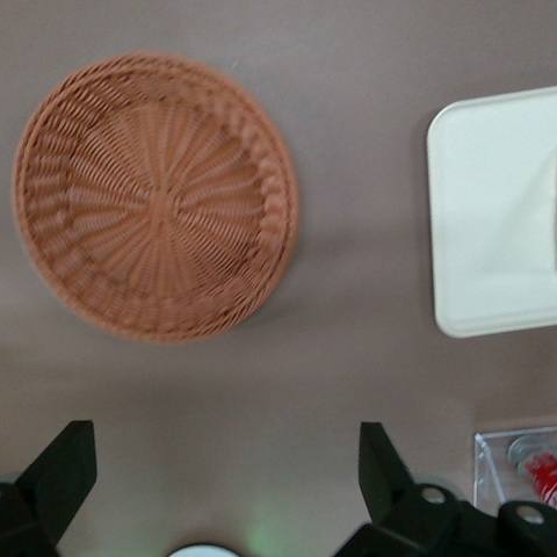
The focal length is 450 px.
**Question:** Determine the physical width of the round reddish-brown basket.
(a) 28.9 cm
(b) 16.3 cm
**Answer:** (a)

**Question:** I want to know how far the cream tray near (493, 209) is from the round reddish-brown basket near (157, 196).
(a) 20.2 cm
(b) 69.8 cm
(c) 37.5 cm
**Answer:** (c)

